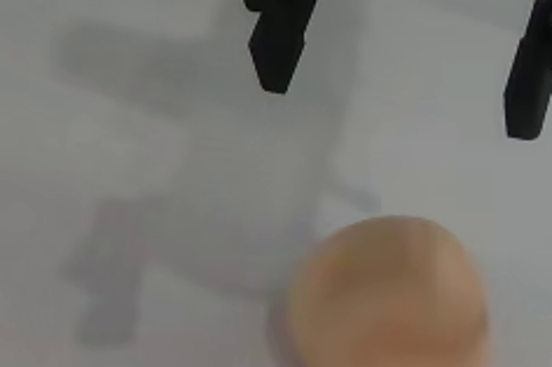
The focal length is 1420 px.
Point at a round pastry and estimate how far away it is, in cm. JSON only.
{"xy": [394, 314], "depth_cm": 43.3}
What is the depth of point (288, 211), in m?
0.493
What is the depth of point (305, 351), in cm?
42.9
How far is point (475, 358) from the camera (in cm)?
43.5
